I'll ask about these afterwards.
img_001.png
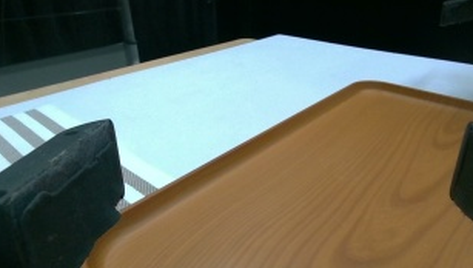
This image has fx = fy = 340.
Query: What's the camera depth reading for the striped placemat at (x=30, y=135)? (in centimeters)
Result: 33.1
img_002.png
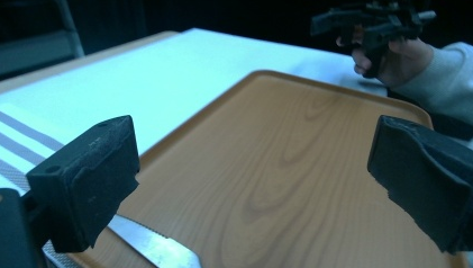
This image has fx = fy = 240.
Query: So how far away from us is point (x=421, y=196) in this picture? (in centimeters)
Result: 6.7
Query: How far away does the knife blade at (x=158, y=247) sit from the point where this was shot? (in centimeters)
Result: 17.4
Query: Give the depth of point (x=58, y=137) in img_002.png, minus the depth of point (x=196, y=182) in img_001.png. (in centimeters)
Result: 3.6
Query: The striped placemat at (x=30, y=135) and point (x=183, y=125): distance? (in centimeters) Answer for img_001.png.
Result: 14.3
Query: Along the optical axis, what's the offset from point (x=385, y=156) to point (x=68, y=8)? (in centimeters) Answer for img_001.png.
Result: 111.1
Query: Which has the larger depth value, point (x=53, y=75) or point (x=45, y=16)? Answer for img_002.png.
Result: point (x=45, y=16)
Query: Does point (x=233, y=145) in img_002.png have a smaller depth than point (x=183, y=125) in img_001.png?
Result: yes
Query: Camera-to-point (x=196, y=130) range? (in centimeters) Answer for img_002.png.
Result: 29.2
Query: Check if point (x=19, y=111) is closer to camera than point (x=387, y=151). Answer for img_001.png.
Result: no
